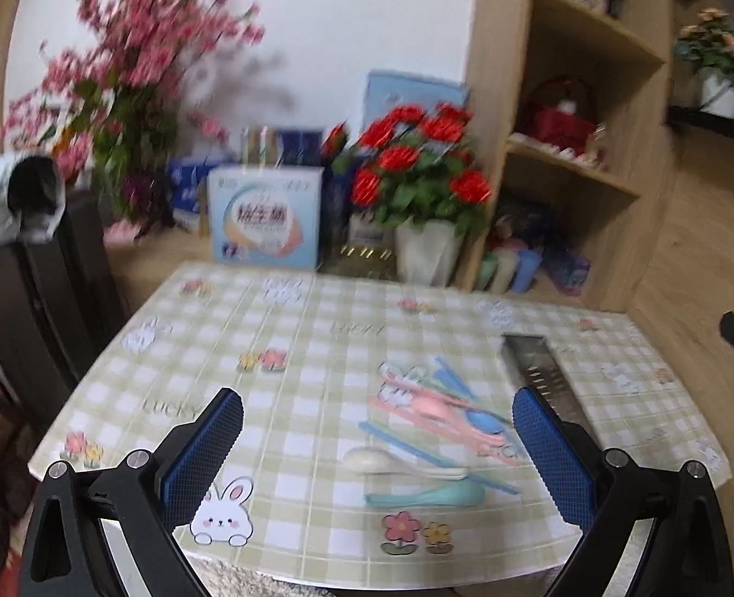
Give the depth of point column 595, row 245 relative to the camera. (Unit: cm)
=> 79.1 centimetres, roughly.
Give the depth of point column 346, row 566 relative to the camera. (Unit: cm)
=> 25.7 centimetres, roughly.
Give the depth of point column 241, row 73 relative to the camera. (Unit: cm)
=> 79.5 centimetres, roughly.
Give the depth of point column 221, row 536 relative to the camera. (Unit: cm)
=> 26.1 centimetres, roughly.
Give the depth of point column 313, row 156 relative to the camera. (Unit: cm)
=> 77.6 centimetres, roughly.
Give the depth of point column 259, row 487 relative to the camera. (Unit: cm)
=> 32.3 centimetres, roughly.
